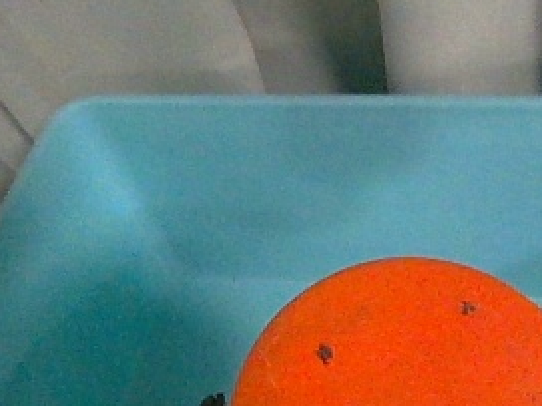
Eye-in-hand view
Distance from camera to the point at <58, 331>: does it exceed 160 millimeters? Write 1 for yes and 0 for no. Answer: 1
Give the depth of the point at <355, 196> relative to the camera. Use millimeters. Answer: 292 millimeters
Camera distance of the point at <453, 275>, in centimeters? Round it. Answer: 10 centimeters
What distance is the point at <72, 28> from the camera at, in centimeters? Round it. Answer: 29 centimeters
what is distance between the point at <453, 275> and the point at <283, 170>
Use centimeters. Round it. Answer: 20 centimeters
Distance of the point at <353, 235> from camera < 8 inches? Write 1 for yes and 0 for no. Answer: 0
